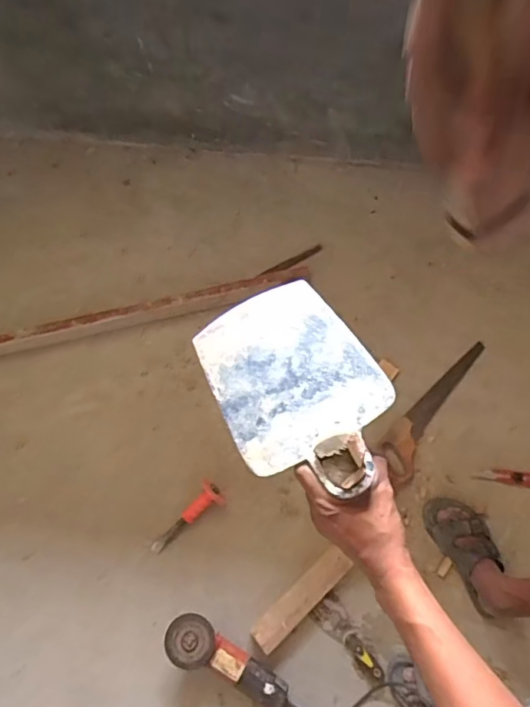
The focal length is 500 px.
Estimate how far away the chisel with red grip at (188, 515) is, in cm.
115.3
